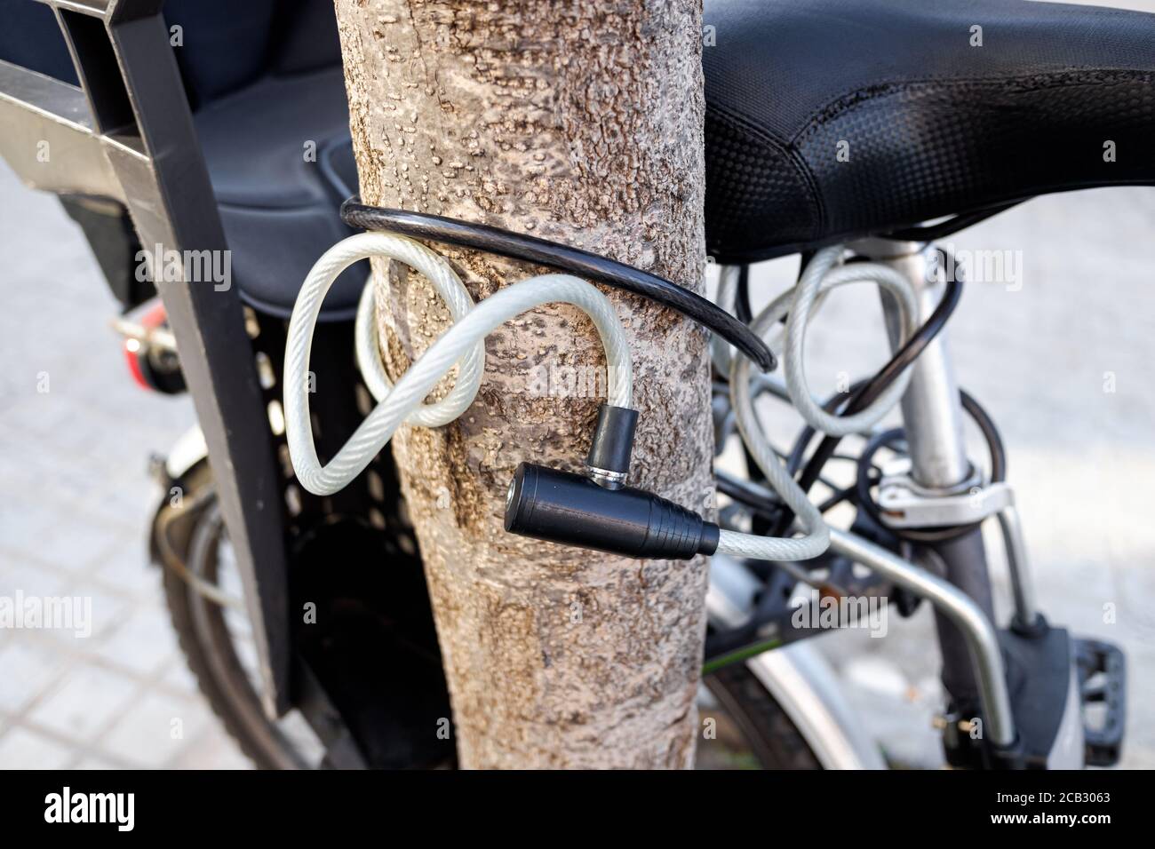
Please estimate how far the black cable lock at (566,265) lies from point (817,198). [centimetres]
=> Going straight from the black cable lock at (566,265) to point (817,198) covers 16.7 cm.
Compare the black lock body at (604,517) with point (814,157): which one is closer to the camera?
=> The black lock body at (604,517) and point (814,157) differ in depth, and the closer of them is the black lock body at (604,517).
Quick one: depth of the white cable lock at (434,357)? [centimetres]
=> Seen from the camera, the white cable lock at (434,357) lies at a depth of 48.6 cm.
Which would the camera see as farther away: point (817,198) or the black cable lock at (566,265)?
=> Of point (817,198) and the black cable lock at (566,265), the more distant from the viewpoint is point (817,198).
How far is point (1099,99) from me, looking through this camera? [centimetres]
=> By my estimate, point (1099,99) is 60.1 cm from the camera.
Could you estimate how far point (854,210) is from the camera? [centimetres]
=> The camera is separated from point (854,210) by 63.0 cm.
